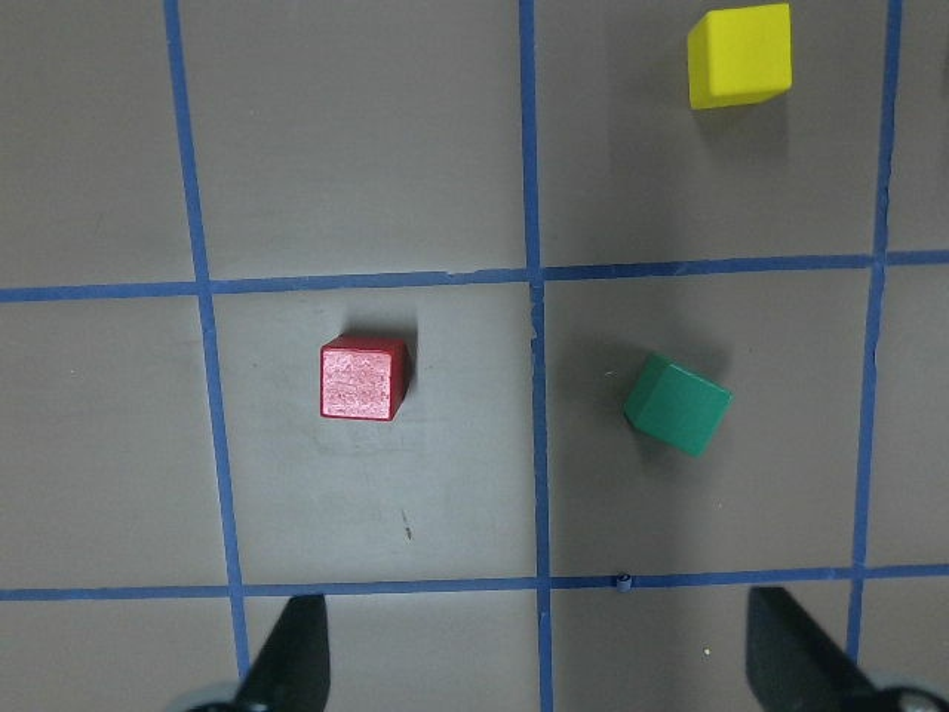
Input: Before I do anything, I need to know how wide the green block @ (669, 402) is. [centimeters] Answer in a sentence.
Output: I'd say 6.1cm.
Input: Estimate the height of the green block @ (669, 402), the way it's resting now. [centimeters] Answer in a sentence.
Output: Its top is 4.6cm up.
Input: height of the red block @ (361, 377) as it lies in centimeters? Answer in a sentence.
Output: It stands 6.2cm high.
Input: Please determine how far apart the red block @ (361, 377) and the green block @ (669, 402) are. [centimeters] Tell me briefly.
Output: Roughly 20.9cm.
